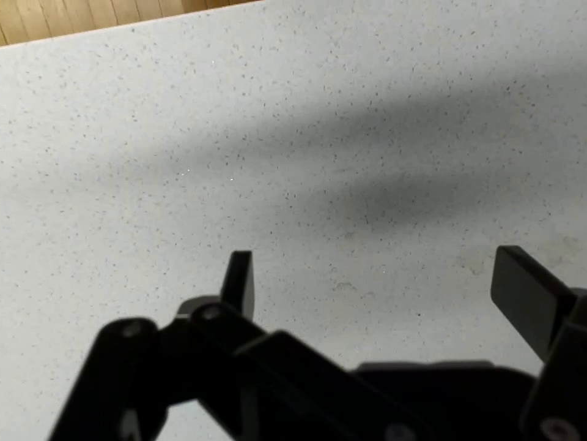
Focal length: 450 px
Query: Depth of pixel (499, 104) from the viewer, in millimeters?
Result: approximately 423 mm
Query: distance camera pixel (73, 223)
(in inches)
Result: approximately 17.2 in
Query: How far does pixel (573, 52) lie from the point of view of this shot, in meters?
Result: approximately 0.409 m
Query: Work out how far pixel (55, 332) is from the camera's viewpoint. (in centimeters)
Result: approximately 48.7 cm
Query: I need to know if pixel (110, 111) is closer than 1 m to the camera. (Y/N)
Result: Y
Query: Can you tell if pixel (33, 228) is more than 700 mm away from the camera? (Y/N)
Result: N
